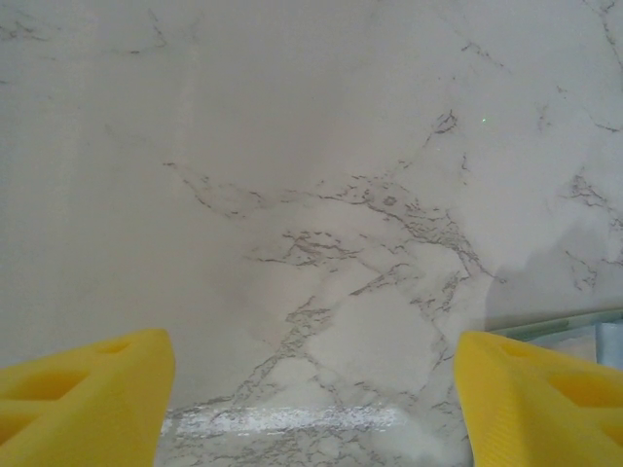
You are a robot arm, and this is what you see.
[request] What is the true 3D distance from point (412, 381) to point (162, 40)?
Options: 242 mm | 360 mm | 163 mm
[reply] 163 mm
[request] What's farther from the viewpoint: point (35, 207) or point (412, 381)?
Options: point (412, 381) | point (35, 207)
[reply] point (412, 381)
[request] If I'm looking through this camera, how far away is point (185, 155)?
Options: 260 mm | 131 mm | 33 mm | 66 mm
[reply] 131 mm
